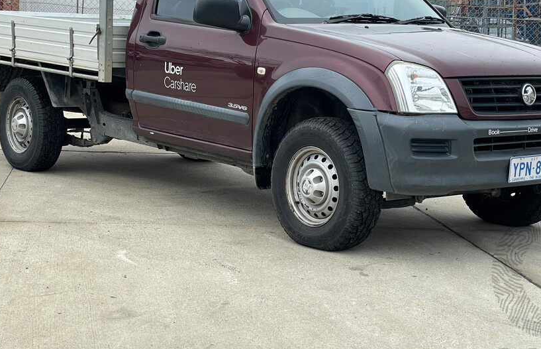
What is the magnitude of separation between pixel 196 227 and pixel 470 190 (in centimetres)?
190

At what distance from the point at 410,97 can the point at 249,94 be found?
1264 millimetres

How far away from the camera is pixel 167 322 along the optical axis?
3.93m

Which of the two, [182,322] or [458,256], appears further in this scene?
[458,256]

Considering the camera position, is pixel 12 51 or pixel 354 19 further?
pixel 12 51

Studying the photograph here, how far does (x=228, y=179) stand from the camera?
302 inches

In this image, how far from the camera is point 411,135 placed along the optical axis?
4655 mm

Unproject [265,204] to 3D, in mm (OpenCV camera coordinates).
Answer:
(-37, 238, 6642)

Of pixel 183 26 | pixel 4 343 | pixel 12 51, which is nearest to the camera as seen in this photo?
pixel 4 343

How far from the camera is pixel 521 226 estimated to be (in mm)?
6106

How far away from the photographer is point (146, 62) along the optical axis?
6.34 metres

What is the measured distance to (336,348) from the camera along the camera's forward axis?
3694 mm

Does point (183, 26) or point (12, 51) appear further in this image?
point (12, 51)

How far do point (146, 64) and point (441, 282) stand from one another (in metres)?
2.89

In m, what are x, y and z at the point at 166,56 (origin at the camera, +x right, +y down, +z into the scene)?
(-0.77, -0.87, 6.16)

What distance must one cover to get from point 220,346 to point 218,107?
2.47m

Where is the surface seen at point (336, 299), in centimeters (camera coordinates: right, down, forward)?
(34, 64, 432)

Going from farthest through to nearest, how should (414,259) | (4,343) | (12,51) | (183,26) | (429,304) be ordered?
1. (12,51)
2. (183,26)
3. (414,259)
4. (429,304)
5. (4,343)

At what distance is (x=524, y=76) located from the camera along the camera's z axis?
16.5ft

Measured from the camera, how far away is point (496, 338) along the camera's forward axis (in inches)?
153

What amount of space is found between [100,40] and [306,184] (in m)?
2.31

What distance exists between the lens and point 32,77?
755 cm

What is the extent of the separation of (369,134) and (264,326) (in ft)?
4.62
